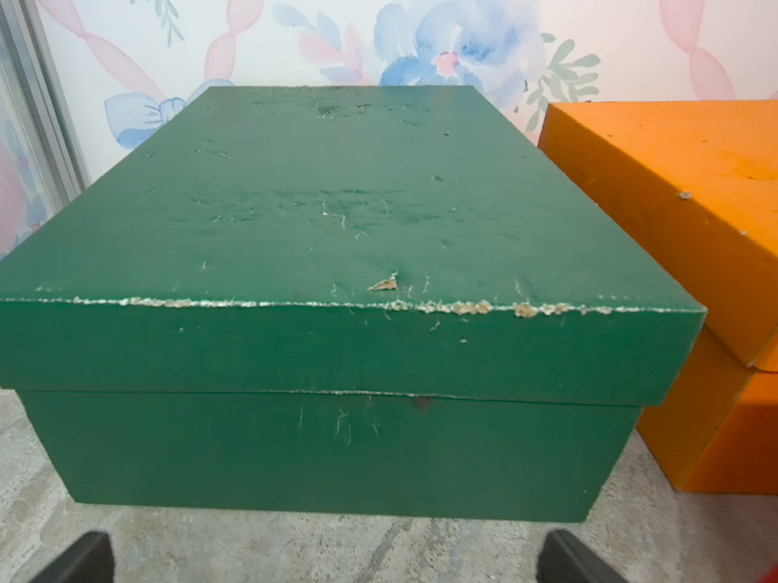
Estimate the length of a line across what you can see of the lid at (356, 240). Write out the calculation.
Actual size ≈ 23.8 cm
Edges: (36, 232), (640, 248)
Size in pixels = √((640 − 36)² + (248 − 232)²) = 604 px
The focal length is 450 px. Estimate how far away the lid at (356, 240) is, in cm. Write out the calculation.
Distance = focal length × actual size / size in pixels = 450 × 23.8 / 604 = 17.7 cm
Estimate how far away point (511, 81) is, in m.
0.42
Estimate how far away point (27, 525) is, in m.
0.21
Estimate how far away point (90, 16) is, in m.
0.41
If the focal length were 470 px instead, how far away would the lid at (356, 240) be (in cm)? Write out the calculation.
Distance = focal length × actual size / size in pixels = 470 × 23.8 / 604 = 18.5 cm
